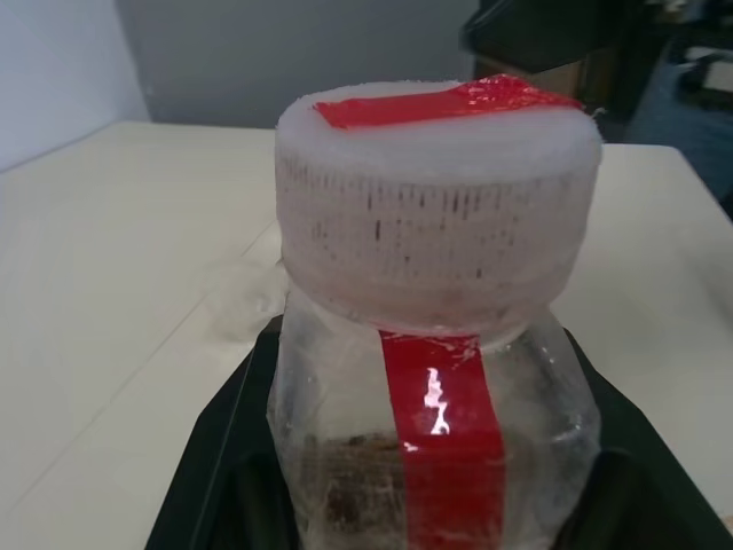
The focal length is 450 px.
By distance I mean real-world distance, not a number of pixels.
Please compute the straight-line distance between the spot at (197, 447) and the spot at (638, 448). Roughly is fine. 6cm.
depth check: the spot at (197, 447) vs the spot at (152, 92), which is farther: The spot at (152, 92).
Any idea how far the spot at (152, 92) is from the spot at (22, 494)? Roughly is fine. 75cm.
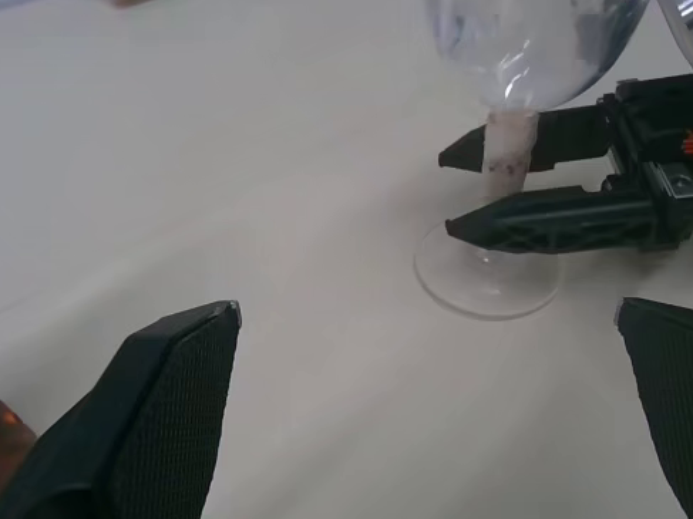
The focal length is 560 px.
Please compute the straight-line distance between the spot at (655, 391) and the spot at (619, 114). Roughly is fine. 17cm.
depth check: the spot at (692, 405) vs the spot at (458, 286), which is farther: The spot at (458, 286).
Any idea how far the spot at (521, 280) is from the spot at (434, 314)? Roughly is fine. 4cm.
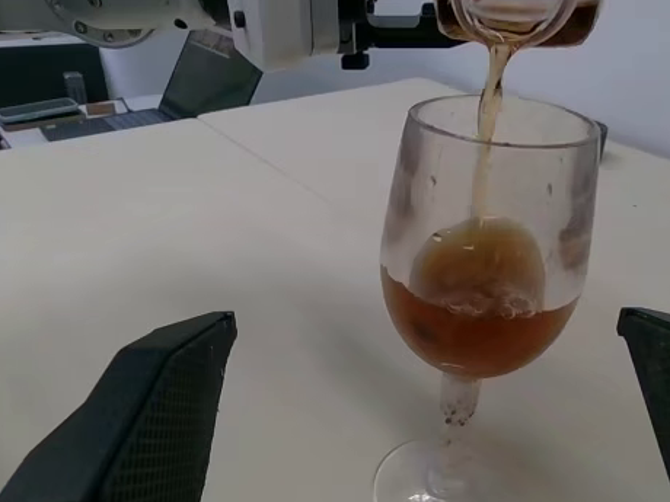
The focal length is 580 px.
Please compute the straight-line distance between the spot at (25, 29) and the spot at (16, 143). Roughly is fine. 102cm.
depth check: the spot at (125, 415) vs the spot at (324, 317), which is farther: The spot at (324, 317).
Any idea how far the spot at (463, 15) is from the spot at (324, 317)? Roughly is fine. 24cm.
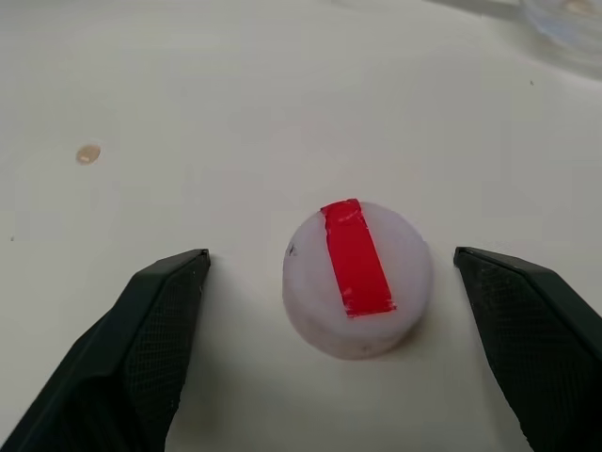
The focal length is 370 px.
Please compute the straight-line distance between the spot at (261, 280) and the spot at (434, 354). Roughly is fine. 5cm.
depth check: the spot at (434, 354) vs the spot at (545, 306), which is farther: The spot at (434, 354).
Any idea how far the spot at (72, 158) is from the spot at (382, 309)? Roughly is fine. 12cm.
